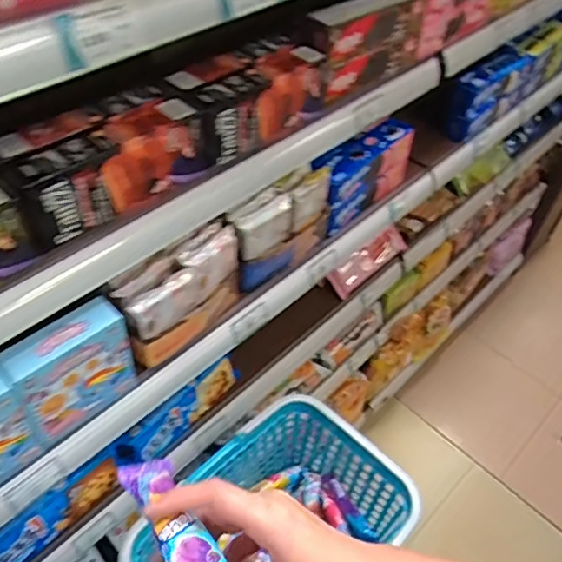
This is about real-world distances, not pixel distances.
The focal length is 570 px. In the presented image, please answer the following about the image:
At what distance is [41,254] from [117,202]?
3.53 inches

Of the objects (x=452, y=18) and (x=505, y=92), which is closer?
(x=452, y=18)

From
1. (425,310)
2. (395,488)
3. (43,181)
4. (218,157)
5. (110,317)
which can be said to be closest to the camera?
(43,181)

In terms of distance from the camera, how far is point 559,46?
1.214 m

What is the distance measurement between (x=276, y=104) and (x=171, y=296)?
257mm

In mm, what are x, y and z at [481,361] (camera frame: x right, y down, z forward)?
(636, 256, 1798)

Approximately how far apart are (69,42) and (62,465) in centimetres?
45.1

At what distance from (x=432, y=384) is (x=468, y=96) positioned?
979 mm

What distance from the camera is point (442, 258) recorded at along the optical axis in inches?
57.77

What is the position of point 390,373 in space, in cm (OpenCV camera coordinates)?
(26.9, 22.6, 139.2)

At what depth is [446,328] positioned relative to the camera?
160.7cm

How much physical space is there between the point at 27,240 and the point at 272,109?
0.315 m

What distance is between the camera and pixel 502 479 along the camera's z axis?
1.533 metres

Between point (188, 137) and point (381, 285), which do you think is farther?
point (381, 285)

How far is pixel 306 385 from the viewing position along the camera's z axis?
1.193 m

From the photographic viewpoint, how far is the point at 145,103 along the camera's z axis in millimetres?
595

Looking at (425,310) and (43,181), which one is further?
(425,310)

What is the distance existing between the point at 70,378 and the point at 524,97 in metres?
1.032

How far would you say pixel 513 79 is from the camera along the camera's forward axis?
1.104 m

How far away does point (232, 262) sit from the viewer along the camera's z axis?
28.59 inches

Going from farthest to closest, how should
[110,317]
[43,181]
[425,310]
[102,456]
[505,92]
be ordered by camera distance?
[425,310] > [505,92] > [102,456] > [110,317] > [43,181]

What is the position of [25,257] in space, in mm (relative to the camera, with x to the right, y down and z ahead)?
(-239, -22, 531)

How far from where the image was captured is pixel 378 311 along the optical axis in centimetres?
132.9
